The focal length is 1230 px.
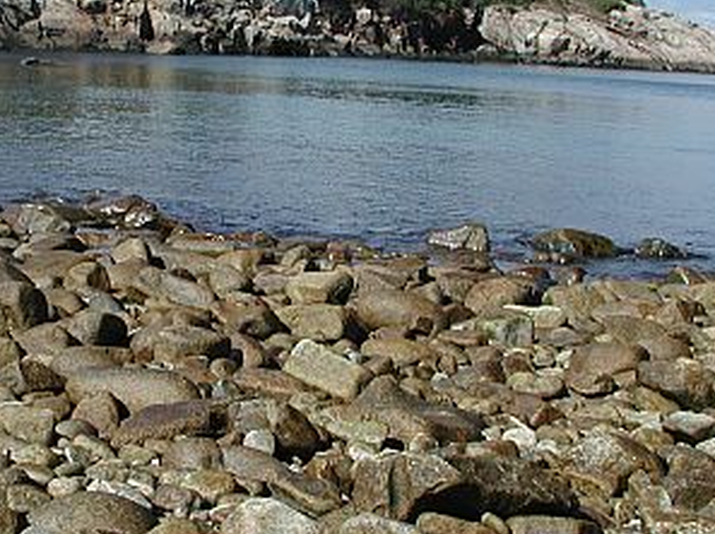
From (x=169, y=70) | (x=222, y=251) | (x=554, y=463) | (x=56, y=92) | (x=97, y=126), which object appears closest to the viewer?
(x=554, y=463)

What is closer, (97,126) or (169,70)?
(97,126)

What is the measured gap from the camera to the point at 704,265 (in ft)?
73.2

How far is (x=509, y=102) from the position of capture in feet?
220

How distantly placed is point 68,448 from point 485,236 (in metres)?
13.3

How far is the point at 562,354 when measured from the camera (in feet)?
43.6

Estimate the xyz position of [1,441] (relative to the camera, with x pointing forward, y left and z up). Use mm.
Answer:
(9108, 2702, -1329)

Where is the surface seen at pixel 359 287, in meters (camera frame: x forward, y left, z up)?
(15.20, -0.02, -0.25)

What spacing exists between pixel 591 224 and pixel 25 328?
15769mm

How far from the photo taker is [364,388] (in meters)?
11.2

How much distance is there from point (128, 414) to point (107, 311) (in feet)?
9.41

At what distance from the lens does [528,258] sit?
2141 centimetres

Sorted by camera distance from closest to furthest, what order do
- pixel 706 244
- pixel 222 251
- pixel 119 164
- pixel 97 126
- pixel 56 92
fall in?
pixel 222 251
pixel 706 244
pixel 119 164
pixel 97 126
pixel 56 92

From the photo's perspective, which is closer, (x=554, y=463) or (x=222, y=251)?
(x=554, y=463)

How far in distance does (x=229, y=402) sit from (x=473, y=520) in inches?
103

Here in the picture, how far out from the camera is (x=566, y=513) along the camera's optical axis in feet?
28.7

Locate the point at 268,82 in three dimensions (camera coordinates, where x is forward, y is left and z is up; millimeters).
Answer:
(69087, 5022, 10375)

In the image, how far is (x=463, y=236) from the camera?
2162 centimetres

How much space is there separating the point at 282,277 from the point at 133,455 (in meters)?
6.47

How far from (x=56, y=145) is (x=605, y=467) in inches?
975

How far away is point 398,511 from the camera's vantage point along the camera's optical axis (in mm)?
8230

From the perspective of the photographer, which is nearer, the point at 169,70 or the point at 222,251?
the point at 222,251

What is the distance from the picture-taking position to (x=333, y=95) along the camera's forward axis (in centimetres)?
6301
